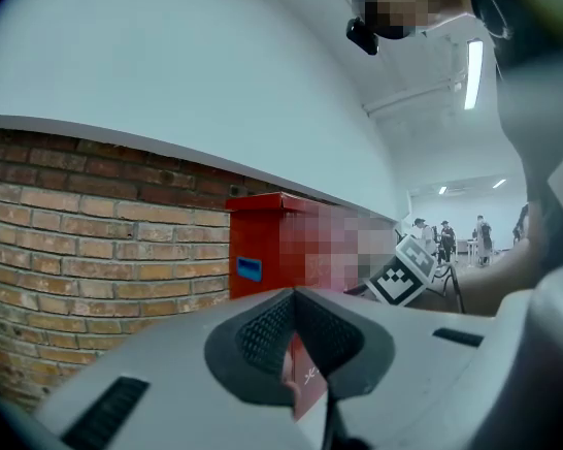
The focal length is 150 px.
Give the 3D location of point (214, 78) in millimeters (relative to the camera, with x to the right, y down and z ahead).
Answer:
(-227, -467, 368)

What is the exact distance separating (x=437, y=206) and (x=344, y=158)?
3970 mm

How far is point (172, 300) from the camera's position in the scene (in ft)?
1.425

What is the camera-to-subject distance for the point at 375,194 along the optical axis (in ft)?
4.939

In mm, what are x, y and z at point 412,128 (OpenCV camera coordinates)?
(2336, -1687, 1937)

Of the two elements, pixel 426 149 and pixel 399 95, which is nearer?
pixel 399 95

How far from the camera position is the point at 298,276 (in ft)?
0.818

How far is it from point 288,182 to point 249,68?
0.507 m

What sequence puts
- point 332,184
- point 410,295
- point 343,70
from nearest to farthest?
point 410,295 < point 332,184 < point 343,70

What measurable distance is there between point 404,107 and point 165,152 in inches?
109.71

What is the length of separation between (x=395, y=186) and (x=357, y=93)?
80.47 inches

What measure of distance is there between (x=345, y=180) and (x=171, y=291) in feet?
3.565

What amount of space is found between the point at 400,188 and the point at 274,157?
3.309 m

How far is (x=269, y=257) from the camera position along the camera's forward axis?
0.834ft

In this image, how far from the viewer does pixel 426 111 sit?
1.457 meters

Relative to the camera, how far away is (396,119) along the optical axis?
5.924 feet

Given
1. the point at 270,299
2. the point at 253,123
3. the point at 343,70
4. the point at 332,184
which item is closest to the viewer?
the point at 270,299

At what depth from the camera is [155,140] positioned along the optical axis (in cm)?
29.8

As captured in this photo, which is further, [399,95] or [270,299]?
[399,95]

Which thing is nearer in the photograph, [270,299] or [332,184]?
[270,299]

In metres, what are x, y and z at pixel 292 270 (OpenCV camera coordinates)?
(0.016, 0.072, 0.240)

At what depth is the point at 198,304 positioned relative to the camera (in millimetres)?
489

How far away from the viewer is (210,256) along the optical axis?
531 mm
